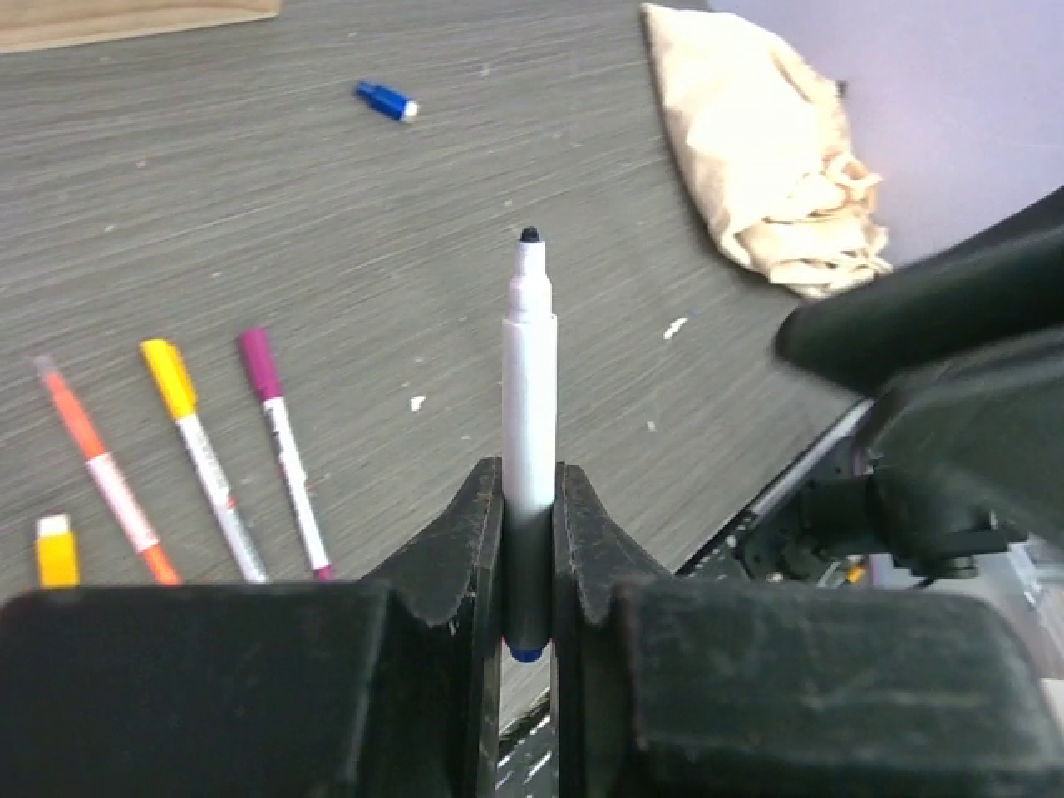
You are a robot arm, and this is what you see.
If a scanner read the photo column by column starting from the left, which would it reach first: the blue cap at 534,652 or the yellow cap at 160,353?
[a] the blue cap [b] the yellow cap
[b] the yellow cap
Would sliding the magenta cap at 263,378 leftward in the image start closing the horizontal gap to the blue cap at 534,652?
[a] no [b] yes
[a] no
